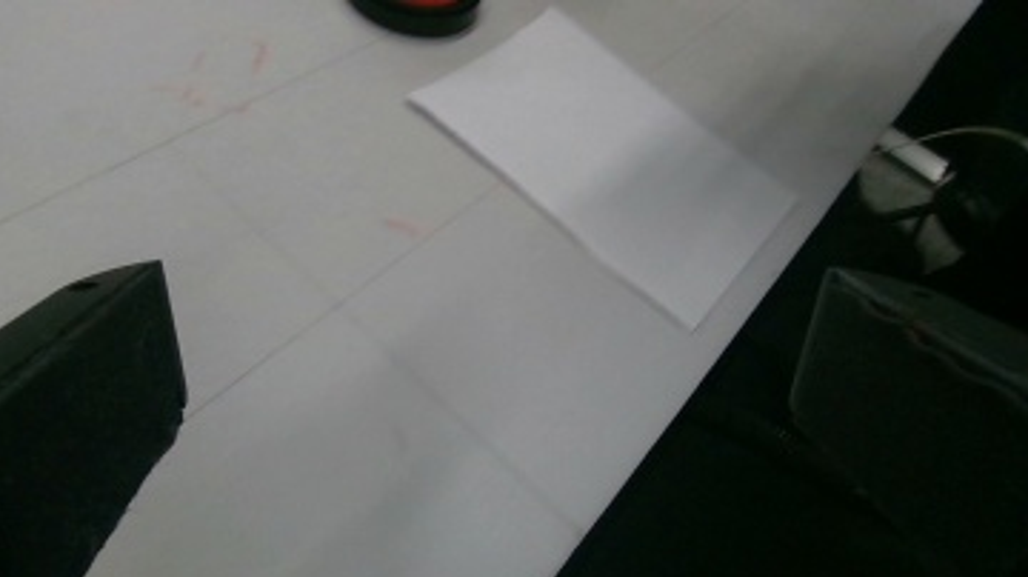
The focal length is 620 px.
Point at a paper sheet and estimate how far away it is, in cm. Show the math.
Location: (603, 155)
Endpoints: (480, 59), (744, 265)
Size in pixels = √((744 - 480)² + (265 - 59)²) = 335 px
Physical size ≈ 14.9 cm
Distance = focal length × physical size / size in pixels = 620 × 14.9 / 335 = 27.6 cm
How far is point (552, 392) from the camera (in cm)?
20.9
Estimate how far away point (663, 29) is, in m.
0.330
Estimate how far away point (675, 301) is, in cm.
24.1
